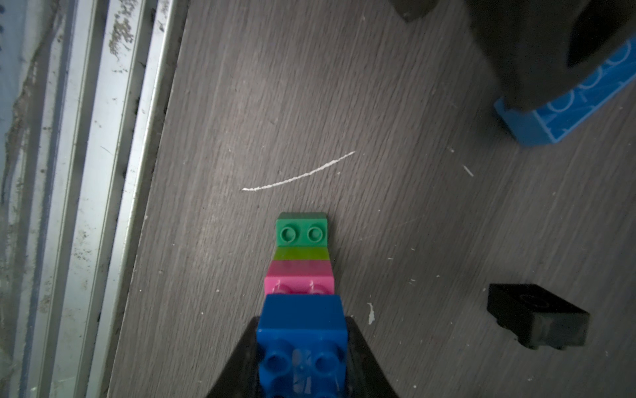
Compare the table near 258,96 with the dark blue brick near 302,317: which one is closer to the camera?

The dark blue brick is nearer the lens.

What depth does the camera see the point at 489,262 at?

The point at 489,262 sits about 153 millimeters away.

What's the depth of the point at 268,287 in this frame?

103 millimeters or so.

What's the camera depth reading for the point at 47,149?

Roughly 156 millimeters from the viewpoint.

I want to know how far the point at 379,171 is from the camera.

It's about 148 millimeters away.

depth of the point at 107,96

Depth: 151 millimeters.

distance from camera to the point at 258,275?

163 millimeters or so.

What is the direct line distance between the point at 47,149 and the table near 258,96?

It comes to 154 millimeters.

